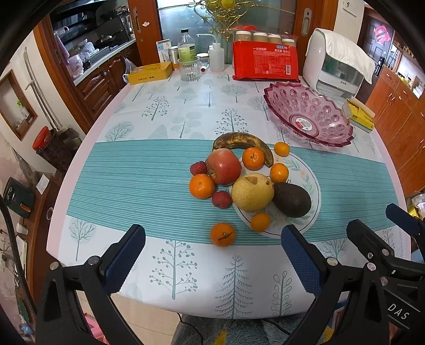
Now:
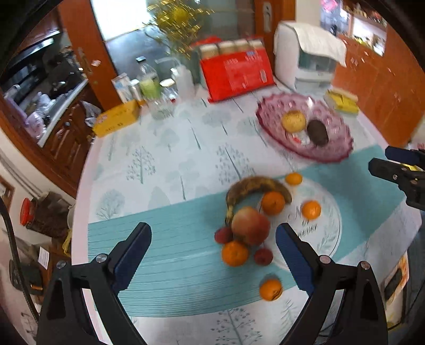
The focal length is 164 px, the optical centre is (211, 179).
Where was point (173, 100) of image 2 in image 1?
[203, 69]
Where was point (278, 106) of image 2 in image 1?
[291, 93]
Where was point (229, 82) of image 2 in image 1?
[254, 66]
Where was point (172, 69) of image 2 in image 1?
[210, 45]
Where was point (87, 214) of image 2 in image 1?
[98, 135]
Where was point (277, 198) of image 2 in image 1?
[257, 152]
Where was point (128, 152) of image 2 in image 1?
[150, 98]
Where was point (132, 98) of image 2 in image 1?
[169, 60]
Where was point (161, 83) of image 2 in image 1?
[198, 54]
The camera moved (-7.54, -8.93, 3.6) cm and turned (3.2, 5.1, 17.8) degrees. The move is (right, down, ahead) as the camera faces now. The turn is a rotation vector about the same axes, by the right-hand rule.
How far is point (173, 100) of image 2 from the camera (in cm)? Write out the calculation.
In image 1: (203, 69)
Lens distortion: too large to triangulate
Depth ≈ 55.9 cm
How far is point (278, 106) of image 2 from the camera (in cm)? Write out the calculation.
In image 1: (291, 93)
Lens distortion: too large to triangulate
Depth ≈ 41.7 cm
